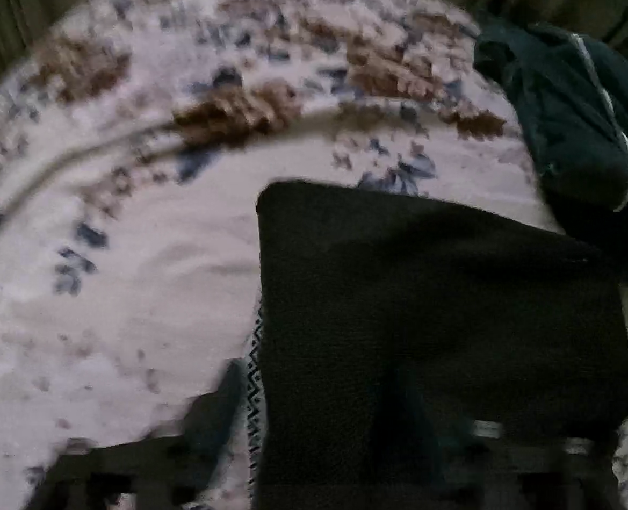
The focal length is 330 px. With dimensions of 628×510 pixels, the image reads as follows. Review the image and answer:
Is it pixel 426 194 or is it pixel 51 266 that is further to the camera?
pixel 426 194

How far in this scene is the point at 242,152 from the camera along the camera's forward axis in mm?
303

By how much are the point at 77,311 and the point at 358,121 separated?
0.332m

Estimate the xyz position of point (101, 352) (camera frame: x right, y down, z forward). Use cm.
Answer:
(-16.8, 7.3, 21.2)

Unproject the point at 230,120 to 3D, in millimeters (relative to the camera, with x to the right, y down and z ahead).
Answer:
(-86, -141, 317)

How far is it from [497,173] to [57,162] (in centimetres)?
51.6

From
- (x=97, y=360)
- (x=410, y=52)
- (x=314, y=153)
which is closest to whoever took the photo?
(x=97, y=360)

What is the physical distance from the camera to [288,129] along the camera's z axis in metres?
0.321

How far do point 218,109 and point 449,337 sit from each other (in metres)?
0.310

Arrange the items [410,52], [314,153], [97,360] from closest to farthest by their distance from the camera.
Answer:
[97,360] → [314,153] → [410,52]

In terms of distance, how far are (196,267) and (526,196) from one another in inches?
15.20

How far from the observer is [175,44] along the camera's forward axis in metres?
0.369

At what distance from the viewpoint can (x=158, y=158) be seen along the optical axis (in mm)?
288

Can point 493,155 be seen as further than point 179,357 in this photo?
Yes

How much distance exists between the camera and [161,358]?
0.220m

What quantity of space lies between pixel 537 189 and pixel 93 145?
0.541 metres

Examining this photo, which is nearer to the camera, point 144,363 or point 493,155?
point 144,363

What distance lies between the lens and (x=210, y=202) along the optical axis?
277 mm

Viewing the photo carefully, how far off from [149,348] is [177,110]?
0.248m

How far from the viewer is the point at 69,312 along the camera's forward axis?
219 millimetres

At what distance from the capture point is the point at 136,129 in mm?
299

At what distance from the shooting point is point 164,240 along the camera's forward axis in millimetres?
257

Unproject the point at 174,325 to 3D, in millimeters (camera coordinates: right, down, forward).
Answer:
(-106, 52, 231)
